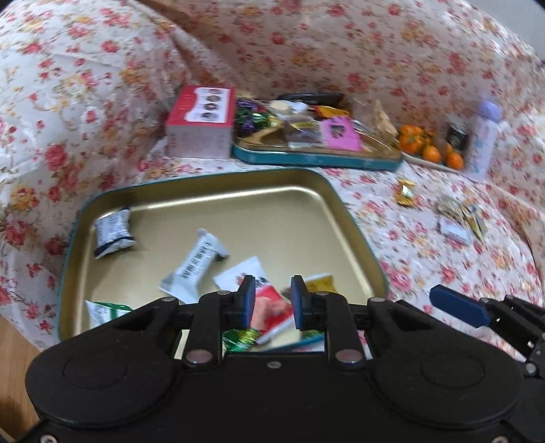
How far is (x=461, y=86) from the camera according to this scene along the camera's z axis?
396 mm

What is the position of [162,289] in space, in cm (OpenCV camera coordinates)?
(-10.4, 6.3, 21.3)

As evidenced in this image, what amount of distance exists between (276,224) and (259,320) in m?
0.125

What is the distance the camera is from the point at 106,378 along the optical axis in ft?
0.139

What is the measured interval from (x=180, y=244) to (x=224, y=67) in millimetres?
358

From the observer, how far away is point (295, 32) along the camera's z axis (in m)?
0.357

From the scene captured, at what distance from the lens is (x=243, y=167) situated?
0.374 meters

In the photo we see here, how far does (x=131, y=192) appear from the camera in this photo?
0.274 metres

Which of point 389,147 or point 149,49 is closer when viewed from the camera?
point 149,49

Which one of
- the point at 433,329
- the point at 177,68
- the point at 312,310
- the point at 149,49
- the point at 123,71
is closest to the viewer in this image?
the point at 433,329

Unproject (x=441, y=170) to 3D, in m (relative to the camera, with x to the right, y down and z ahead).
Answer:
(0.356, -0.109, 0.450)

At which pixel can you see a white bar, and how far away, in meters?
(196, 264), 0.226 meters

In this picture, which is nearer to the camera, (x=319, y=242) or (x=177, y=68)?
(x=319, y=242)

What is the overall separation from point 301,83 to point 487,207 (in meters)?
0.475

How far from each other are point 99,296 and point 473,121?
752mm

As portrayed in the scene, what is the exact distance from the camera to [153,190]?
0.285 metres

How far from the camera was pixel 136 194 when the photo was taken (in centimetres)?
27.9

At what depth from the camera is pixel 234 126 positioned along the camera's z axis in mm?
375
